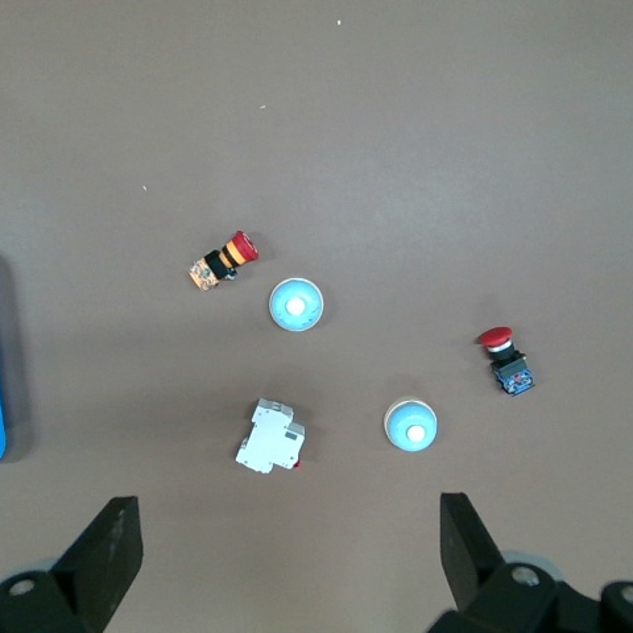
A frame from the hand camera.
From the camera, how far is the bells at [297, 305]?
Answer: Its depth is about 0.588 m.
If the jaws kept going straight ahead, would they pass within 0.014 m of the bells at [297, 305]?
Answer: no
